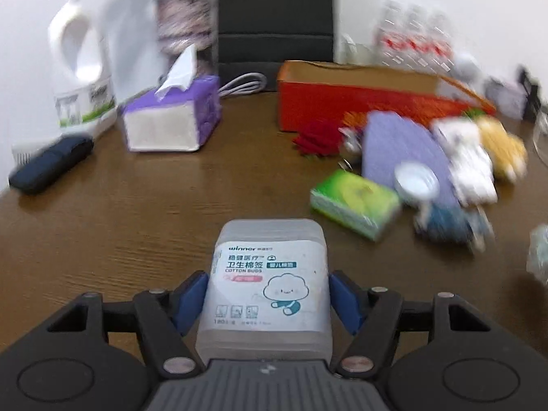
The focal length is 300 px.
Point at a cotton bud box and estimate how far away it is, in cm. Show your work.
Position in the image: (267, 279)
Endpoints: (206, 290), (329, 291)
Size in the image = sqrt((329 - 206)**2 + (291 - 290)**2) = 123 px
True size ~ 5.1 cm
Depth = focal length * true size / size in the image = 300 * 5.1 / 123 = 12.4 cm
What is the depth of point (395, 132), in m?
0.325
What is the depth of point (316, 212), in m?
0.261
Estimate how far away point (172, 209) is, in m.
0.270
